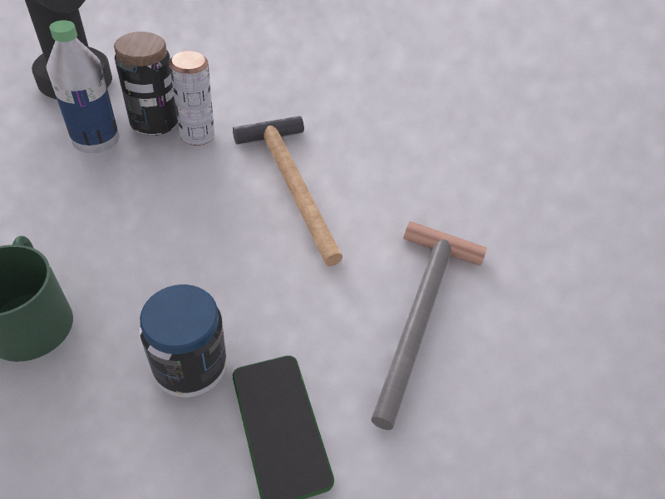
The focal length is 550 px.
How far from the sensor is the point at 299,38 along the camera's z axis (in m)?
1.080

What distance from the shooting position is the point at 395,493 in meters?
0.548

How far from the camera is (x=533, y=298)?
2.368 feet

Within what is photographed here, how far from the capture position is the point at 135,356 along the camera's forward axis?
2.021 feet

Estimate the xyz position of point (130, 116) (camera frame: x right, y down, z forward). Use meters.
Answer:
(-0.309, -0.202, 0.836)

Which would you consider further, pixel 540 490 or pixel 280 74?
pixel 280 74

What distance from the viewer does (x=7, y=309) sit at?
0.634m

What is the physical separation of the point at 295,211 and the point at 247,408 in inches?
11.89

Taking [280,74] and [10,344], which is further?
[280,74]

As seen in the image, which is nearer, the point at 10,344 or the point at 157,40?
the point at 10,344

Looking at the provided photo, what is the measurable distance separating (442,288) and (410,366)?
0.468 ft

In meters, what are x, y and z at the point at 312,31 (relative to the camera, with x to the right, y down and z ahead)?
(-0.039, -0.439, 1.103)

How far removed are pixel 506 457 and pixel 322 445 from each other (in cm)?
19.7

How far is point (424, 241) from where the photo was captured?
0.746 meters

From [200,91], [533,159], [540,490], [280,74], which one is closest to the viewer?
[540,490]

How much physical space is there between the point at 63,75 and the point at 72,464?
1.595ft

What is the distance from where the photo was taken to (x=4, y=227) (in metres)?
0.715

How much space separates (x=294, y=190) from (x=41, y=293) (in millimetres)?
352

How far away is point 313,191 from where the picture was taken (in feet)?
2.659

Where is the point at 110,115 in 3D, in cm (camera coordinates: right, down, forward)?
(-32.5, -19.6, 80.0)

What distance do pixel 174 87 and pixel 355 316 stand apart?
41.5cm

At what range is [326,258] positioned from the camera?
707 millimetres

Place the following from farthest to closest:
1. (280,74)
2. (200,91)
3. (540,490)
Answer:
(280,74) → (200,91) → (540,490)
